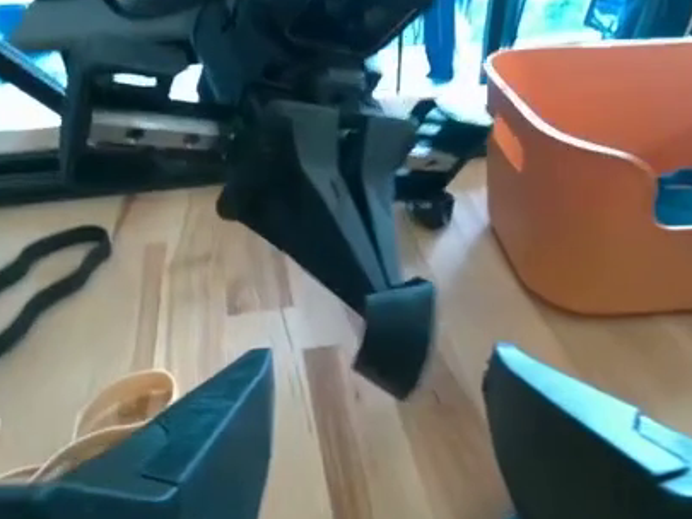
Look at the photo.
Input: Camera-to-point at (178,60) range?
Output: approximately 18.0cm
Input: Camera-to-point at (498,340) range?
Output: approximately 33.4cm
Input: Camera-to-point at (269,152) range?
Output: approximately 19.8cm
